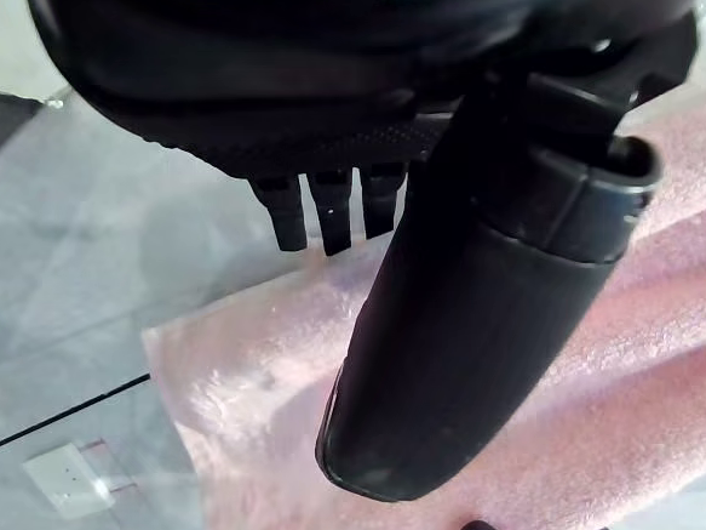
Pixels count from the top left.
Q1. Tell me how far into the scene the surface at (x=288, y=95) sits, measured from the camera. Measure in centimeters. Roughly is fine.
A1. approx. 6 centimeters

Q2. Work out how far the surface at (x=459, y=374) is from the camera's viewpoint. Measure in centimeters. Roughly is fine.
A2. approx. 6 centimeters

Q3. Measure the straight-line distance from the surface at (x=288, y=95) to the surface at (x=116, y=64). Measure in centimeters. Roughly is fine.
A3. approx. 2 centimeters

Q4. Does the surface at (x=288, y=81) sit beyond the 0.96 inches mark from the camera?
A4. yes

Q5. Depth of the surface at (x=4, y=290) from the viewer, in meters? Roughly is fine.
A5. approx. 0.39 meters

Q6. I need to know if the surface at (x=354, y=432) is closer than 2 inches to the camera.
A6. no

